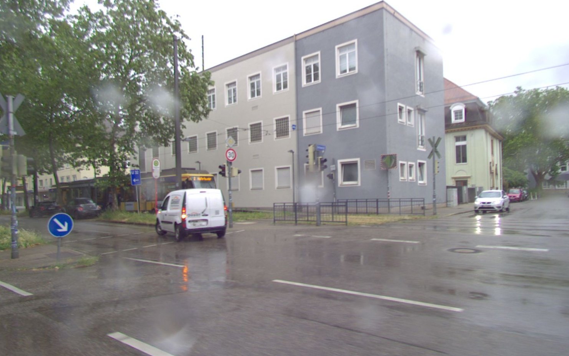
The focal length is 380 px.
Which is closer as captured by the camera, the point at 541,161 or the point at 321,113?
the point at 321,113

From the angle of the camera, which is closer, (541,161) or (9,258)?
(9,258)

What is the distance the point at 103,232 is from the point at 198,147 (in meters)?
28.1

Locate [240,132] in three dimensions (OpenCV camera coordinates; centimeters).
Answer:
(-387, -386, 3360)

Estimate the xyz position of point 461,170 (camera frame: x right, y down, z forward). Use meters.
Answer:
(22.72, -0.91, 49.19)

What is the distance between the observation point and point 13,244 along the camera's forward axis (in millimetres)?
10924

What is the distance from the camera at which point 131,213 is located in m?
24.2

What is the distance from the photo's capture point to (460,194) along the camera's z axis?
122ft

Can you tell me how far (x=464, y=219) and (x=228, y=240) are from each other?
447 inches

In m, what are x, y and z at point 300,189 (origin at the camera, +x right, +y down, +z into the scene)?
(1.18, 0.83, 28.99)

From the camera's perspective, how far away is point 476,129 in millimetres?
48087

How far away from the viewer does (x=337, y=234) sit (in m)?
13.0

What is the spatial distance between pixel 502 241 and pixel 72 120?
110ft

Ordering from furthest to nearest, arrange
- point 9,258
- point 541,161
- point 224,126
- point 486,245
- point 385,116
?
point 541,161 → point 224,126 → point 385,116 → point 9,258 → point 486,245

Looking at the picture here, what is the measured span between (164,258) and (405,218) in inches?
466

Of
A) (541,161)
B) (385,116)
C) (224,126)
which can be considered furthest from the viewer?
(541,161)

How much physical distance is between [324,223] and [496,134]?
154 ft

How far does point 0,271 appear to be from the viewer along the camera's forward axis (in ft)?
29.6

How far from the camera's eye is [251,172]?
32675 millimetres

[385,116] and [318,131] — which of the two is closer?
[385,116]

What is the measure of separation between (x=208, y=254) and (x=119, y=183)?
48.6ft

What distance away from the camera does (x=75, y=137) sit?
31141 millimetres

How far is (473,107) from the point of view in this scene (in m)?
49.2
